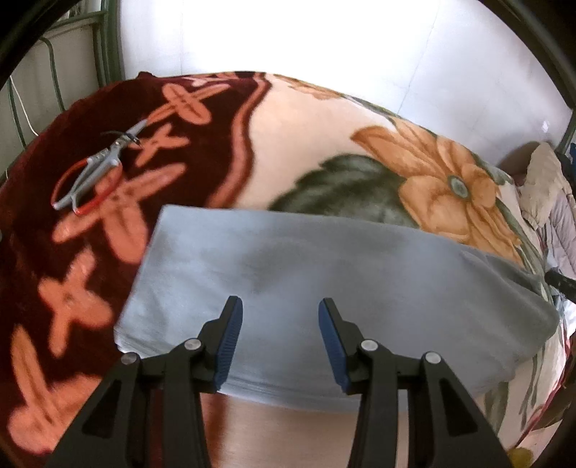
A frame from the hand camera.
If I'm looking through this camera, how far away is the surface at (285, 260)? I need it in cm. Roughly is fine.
18 centimetres
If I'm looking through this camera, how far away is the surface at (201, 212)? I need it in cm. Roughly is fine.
19 centimetres
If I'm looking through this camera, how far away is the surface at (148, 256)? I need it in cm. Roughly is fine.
16 centimetres
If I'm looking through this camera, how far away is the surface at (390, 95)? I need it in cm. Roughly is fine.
48 centimetres
